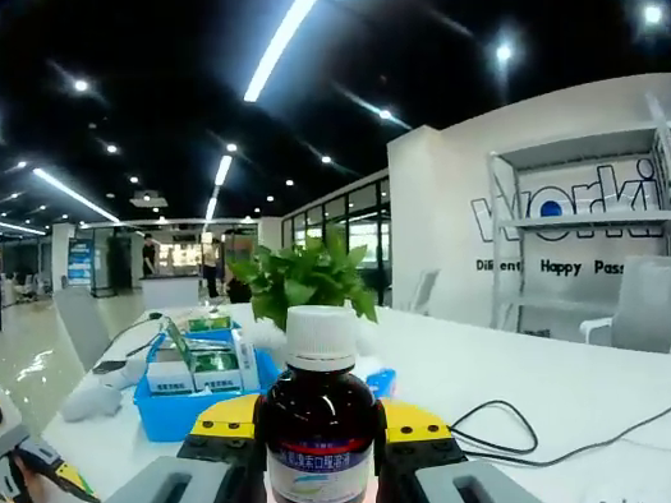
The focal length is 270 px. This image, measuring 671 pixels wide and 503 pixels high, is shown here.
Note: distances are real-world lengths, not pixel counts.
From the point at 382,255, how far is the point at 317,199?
2.595 m

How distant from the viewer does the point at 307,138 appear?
370.4 cm

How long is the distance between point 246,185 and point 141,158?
7.933 ft

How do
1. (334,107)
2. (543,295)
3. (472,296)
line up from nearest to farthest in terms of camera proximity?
1. (543,295)
2. (472,296)
3. (334,107)

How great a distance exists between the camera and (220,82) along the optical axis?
2249 mm

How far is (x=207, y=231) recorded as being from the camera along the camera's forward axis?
6049 mm

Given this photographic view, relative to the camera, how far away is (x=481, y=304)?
8.026 feet

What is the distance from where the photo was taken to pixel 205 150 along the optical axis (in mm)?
3768

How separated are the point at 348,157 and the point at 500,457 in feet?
14.675

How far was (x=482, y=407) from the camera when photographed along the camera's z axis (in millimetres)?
341

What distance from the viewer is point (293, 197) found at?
6.210m

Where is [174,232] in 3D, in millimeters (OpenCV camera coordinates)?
(-3965, -519, 5844)

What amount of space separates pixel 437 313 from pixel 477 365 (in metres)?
2.606

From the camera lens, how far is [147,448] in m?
0.226

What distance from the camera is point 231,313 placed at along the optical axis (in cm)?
124.6

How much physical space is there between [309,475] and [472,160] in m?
3.059

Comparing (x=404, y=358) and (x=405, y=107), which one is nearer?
(x=404, y=358)

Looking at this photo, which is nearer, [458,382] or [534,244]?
[458,382]

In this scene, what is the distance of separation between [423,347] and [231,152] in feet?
12.899

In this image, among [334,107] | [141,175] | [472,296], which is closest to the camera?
[472,296]

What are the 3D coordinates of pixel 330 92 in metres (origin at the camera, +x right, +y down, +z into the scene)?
(-0.047, -1.770, 2.632)

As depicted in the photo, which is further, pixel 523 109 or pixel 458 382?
pixel 523 109

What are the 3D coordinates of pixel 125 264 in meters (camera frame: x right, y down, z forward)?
(-5.177, 0.232, 5.229)
